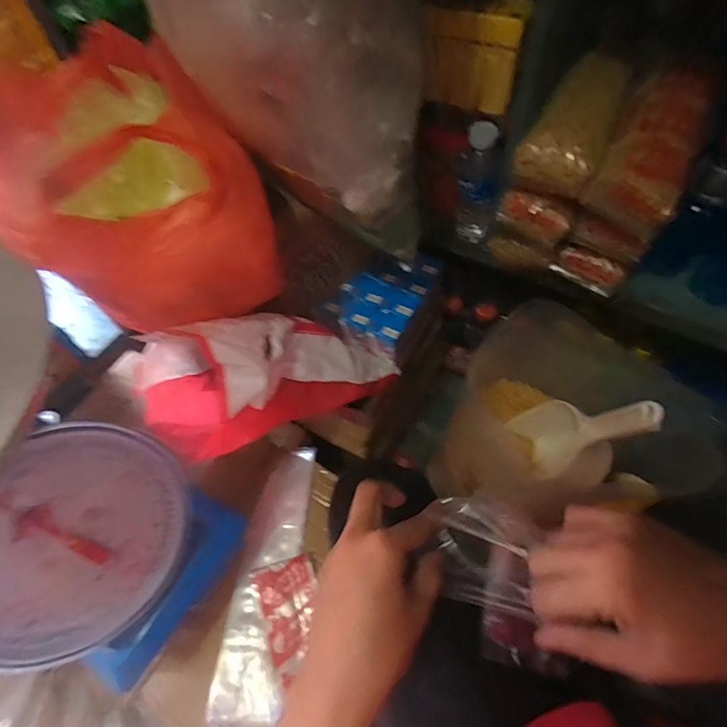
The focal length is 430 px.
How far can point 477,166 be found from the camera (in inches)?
22.23

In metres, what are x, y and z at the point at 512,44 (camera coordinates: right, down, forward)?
(0.156, -0.332, 0.450)

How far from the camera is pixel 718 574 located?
221 mm

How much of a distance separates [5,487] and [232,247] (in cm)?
28.7

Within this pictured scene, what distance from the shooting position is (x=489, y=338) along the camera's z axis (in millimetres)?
857

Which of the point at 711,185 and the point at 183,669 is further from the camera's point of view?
the point at 183,669

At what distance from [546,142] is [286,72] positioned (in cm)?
29.1

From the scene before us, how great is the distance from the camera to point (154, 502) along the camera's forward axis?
1.484 ft

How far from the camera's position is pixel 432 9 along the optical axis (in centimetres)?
47.5

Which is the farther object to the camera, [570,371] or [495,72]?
[570,371]

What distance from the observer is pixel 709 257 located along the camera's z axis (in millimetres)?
543

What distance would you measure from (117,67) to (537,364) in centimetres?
77.3

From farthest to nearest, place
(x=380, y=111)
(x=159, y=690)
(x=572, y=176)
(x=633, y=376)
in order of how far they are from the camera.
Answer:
(x=633, y=376)
(x=159, y=690)
(x=572, y=176)
(x=380, y=111)

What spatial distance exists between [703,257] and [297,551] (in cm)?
66.0

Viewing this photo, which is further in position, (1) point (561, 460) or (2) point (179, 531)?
(1) point (561, 460)

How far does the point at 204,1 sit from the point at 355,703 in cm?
44.7

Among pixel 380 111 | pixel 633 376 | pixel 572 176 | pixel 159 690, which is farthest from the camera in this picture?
pixel 633 376

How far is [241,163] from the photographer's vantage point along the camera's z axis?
364 mm

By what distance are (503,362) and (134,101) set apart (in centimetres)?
73.7

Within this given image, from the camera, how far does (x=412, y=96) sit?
1.251 feet

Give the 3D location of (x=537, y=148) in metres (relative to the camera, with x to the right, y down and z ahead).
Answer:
(0.186, -0.230, 0.462)

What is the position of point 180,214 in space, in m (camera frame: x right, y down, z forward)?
(-0.136, -0.111, 0.320)

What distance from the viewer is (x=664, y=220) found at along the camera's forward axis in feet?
1.498
